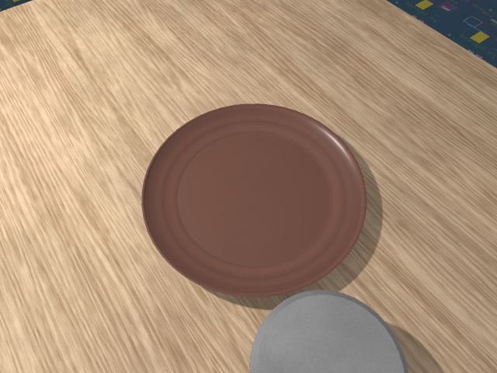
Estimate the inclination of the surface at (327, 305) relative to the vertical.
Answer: approximately 90°
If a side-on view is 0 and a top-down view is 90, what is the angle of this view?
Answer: approximately 58°
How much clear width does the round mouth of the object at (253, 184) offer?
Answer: approximately 0.166 m
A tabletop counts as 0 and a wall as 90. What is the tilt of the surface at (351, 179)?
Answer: approximately 25°
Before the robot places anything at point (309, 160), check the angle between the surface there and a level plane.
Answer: approximately 1°
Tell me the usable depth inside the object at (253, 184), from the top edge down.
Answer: approximately 0.011 m
